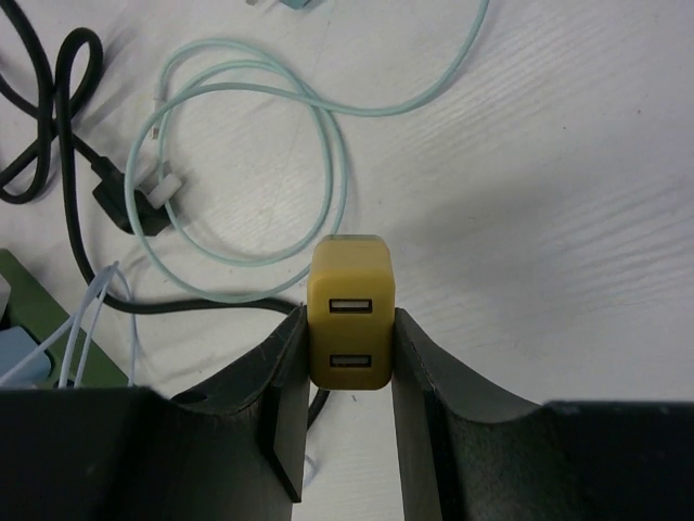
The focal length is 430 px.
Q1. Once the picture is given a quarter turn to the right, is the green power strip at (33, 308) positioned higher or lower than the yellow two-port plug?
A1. higher

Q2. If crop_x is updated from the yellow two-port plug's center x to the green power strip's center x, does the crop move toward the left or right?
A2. left

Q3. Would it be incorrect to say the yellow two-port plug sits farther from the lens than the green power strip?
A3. yes

